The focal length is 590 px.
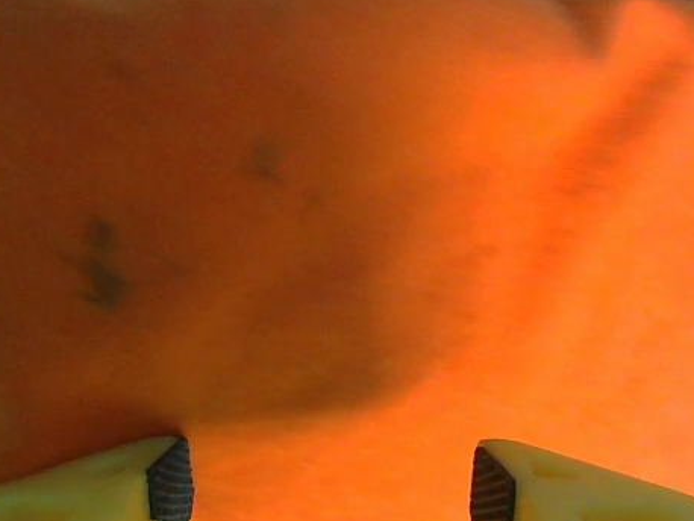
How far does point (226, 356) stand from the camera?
3.75 inches

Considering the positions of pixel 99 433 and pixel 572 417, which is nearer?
pixel 99 433

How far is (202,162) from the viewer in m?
0.09

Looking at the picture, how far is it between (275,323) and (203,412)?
0.02m

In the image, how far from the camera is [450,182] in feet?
0.35

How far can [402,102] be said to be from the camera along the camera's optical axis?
98mm

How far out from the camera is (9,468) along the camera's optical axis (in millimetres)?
84

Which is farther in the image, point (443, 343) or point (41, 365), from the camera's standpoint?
point (443, 343)

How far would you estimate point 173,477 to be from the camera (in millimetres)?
85

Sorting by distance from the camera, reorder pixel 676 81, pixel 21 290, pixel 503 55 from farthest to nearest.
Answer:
pixel 676 81
pixel 503 55
pixel 21 290

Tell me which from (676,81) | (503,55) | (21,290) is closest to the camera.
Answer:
(21,290)

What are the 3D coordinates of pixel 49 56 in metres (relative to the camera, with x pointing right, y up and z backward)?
(-0.039, 0.027, -0.075)

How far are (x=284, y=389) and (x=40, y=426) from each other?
3.8 cm

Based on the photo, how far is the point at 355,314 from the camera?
10.5 centimetres

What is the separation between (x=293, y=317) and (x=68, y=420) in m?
0.04

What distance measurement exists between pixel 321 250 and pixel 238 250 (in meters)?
0.01

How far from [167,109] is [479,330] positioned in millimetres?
72

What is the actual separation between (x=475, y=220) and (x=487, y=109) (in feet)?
0.07

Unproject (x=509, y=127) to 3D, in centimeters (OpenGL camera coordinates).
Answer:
(2.9, 2.4, -10.8)

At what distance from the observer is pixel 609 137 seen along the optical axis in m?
0.12

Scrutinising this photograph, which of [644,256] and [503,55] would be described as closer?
[503,55]

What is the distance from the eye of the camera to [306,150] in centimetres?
9.4

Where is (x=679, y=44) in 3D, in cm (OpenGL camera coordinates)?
(6.6, 4.3, -11.9)
